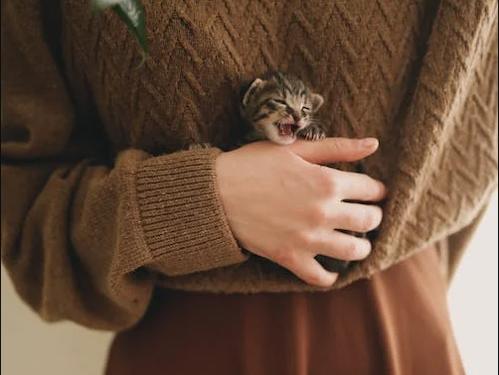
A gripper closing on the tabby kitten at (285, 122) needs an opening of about 7 cm.
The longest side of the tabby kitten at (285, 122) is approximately 16 cm.
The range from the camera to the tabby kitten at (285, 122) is 54 cm.
